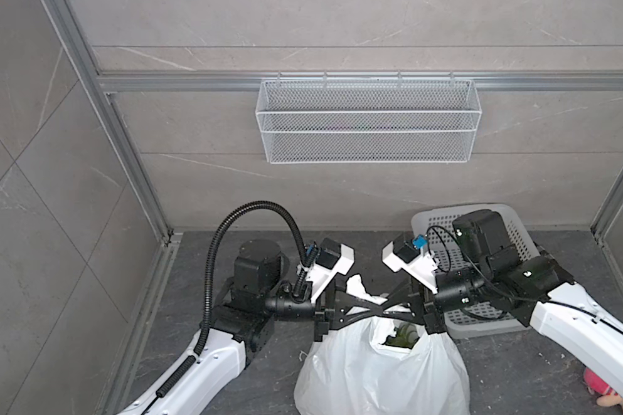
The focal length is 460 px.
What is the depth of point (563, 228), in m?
1.265
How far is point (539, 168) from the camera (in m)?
1.113
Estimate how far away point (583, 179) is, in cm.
115.3
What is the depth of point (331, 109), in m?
0.999
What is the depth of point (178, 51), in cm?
90.0
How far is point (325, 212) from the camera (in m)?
1.213
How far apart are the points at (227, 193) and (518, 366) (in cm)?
81.1
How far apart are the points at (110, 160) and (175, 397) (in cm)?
77.1
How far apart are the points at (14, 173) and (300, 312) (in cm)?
52.6
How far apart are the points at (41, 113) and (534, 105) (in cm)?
96.6
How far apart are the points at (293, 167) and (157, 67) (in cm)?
35.0
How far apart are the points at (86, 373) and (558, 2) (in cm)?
118.1
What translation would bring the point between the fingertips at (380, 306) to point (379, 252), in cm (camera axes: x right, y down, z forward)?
-0.3, -8.2, -5.5
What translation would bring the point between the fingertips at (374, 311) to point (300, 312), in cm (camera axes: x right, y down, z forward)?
-10.9, -0.3, -4.4
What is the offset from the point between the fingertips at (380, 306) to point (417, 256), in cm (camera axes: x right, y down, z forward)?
4.7, -7.6, -7.6
